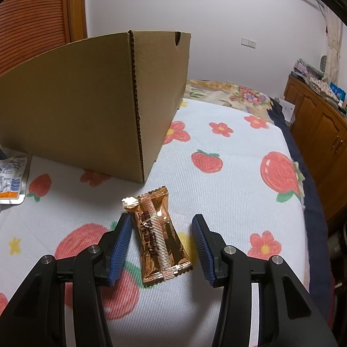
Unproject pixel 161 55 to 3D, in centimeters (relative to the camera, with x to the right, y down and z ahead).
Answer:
(-0.8, -8.9, 10.1)

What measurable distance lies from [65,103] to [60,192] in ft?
0.296

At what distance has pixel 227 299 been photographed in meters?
0.046

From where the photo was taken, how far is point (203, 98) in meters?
0.906

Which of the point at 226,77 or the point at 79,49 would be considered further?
the point at 226,77

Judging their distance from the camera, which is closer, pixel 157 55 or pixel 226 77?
pixel 157 55

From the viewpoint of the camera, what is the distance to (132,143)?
0.367 feet

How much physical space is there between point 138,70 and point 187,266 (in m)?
0.127

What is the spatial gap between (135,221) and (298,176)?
685 millimetres

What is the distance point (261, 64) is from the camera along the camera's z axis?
1396mm

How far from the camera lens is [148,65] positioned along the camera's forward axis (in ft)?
0.280

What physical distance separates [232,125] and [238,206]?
13.7 cm

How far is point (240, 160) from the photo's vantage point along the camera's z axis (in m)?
0.179

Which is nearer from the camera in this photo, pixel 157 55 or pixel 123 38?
pixel 123 38

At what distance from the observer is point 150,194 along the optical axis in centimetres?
12.0

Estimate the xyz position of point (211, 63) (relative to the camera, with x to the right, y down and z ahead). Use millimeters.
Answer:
(463, -1272, 1570)

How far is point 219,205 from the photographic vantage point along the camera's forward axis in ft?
0.458
